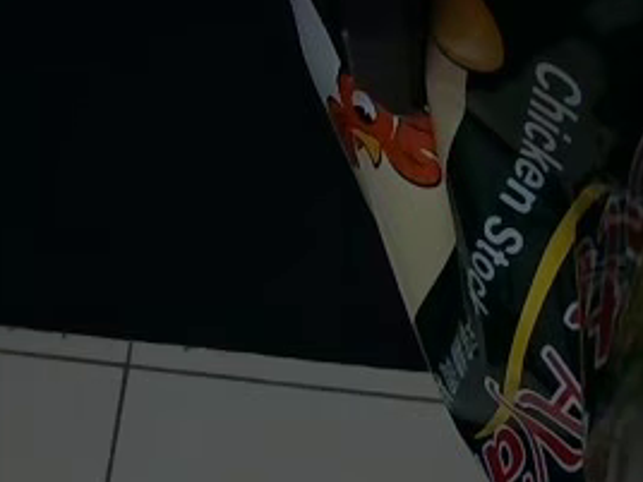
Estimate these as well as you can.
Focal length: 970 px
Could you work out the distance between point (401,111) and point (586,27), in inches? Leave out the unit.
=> 0.9
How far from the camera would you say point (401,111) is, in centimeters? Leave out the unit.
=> 9.3
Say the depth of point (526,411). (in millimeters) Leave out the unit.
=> 109
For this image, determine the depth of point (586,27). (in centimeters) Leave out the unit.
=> 7.6
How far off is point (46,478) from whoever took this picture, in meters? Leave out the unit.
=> 0.689
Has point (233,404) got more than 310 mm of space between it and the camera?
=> yes
